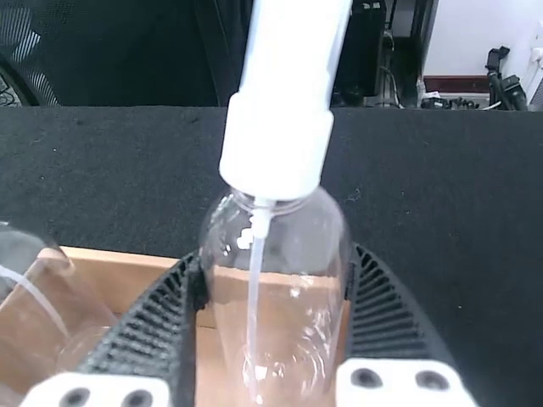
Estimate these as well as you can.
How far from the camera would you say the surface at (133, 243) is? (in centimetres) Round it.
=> Looks like 24 cm.
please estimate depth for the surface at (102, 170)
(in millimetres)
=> About 279 mm.
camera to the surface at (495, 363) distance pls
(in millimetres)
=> 178 mm.
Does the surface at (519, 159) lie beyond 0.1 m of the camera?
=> yes
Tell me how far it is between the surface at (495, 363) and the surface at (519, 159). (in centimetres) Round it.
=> 15 cm
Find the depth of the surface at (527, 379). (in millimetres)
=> 172 mm, roughly.
